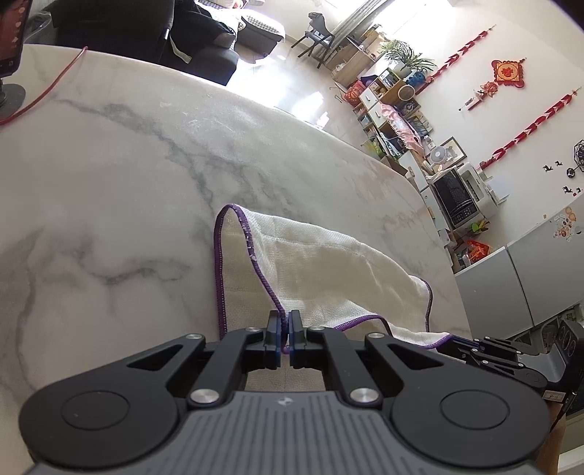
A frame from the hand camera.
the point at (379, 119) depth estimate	99.5 inches
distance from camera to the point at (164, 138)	8.8 inches
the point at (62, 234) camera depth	5.4 inches
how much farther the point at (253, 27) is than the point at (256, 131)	67.6 inches
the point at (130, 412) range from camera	1.9 inches
